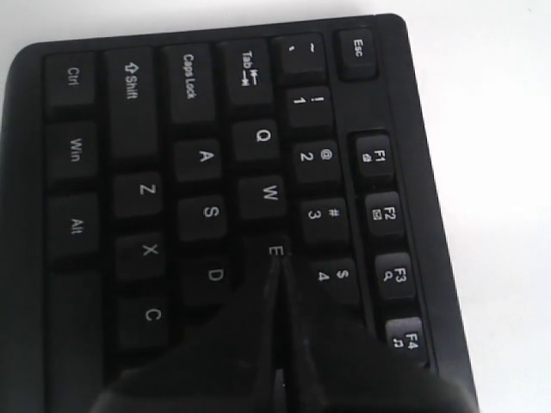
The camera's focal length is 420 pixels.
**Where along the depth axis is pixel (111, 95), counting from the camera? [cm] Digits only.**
13.7

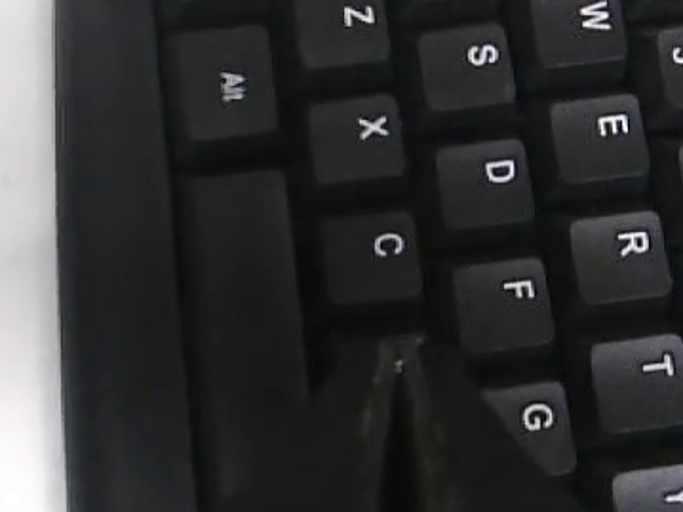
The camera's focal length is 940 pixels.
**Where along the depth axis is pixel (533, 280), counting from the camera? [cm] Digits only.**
14.2

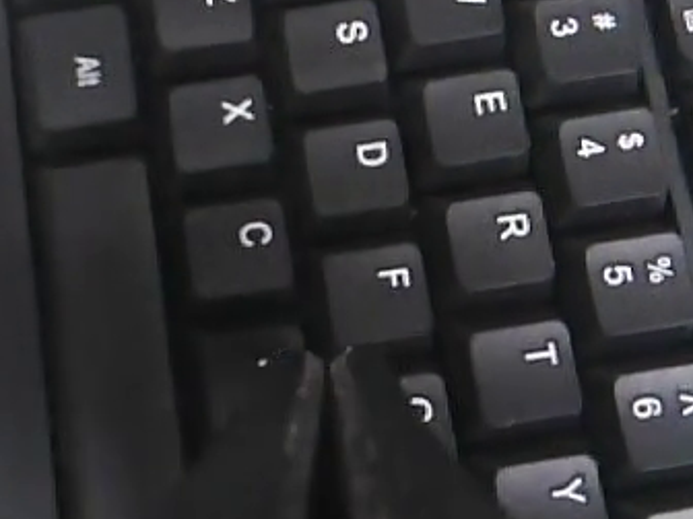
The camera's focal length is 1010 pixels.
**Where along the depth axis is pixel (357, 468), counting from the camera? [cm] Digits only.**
8.9

